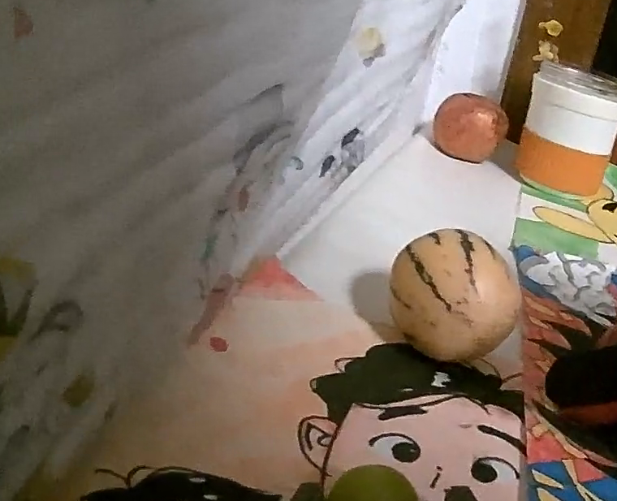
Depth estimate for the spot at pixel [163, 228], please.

Approx. 12.6 centimetres

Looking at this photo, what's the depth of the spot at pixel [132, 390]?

Approx. 14.0 centimetres

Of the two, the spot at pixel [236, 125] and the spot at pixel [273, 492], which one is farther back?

The spot at pixel [273, 492]

